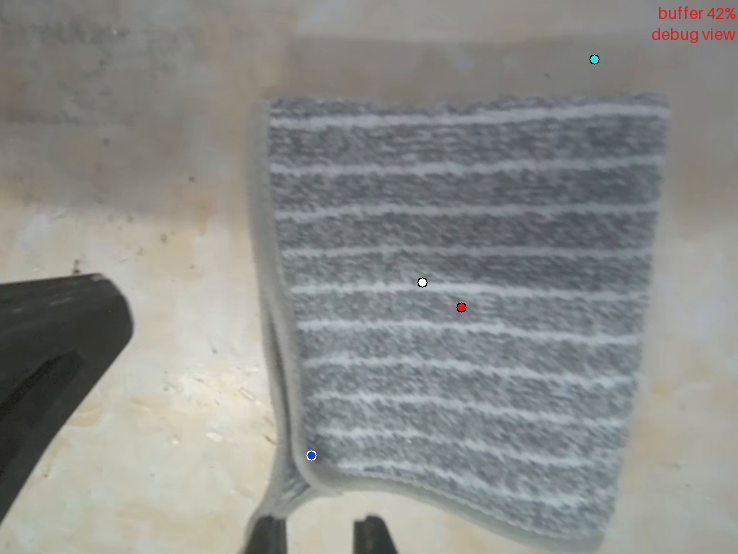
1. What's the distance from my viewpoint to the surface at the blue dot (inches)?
7.4
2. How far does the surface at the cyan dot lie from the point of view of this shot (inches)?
5.9
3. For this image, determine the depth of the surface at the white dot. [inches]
6.2
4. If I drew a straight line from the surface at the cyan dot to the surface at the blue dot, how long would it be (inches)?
6.3
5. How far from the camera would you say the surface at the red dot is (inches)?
6.3
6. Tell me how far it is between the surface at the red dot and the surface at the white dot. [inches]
0.6
